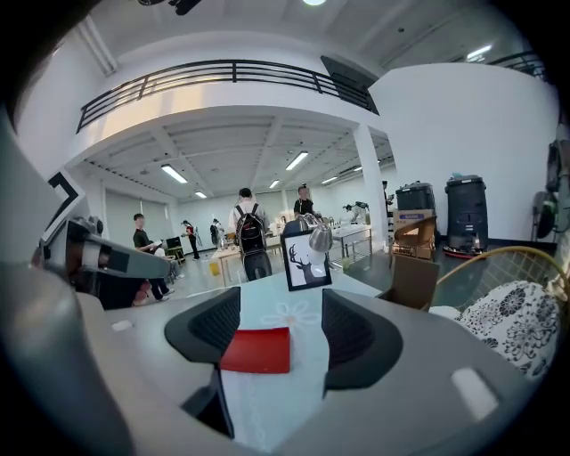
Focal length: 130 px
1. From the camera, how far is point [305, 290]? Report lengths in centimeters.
41.8 cm.
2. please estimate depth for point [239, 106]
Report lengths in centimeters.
129.4 cm.
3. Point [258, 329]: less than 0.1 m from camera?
No.
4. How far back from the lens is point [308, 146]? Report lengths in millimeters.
3130 mm.
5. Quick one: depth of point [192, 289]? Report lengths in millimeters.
2340 mm.
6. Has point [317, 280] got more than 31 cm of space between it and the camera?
Yes.
